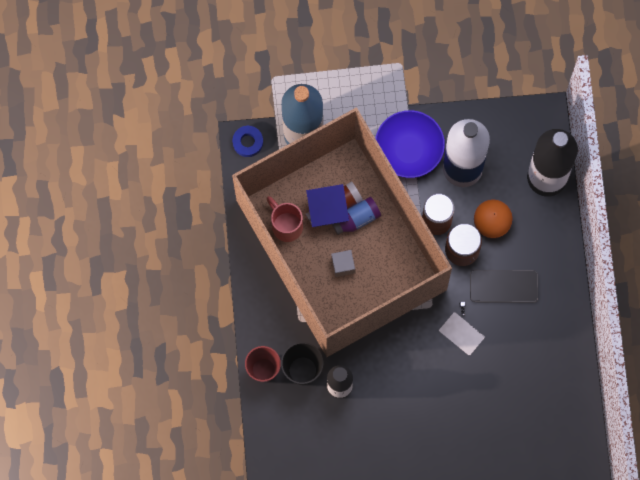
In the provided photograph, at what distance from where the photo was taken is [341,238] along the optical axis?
16.561ft

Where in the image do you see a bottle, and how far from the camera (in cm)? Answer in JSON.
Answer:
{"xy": [358, 216], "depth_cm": 500.8}

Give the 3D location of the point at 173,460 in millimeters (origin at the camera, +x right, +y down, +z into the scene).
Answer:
(-364, 548, 5761)

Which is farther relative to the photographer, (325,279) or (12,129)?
(12,129)

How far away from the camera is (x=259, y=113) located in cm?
596.3

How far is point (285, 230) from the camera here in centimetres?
504.8

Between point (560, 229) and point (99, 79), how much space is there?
1.492 metres

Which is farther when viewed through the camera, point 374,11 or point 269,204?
point 374,11

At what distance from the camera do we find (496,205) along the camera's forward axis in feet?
16.374

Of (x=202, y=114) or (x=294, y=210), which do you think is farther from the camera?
(x=202, y=114)

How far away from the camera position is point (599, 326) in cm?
494.8

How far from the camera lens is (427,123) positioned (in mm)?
5076

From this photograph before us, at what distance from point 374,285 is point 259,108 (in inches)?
42.32

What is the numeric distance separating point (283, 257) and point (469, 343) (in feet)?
1.458

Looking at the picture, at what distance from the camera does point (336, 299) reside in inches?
197.52

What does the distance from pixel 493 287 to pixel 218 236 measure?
1086 millimetres

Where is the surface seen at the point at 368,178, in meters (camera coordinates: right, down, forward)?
(0.106, -0.135, 5.078)

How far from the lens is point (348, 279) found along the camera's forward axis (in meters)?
5.027

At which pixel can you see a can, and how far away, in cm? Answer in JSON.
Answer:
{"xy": [438, 213], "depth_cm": 493.6}
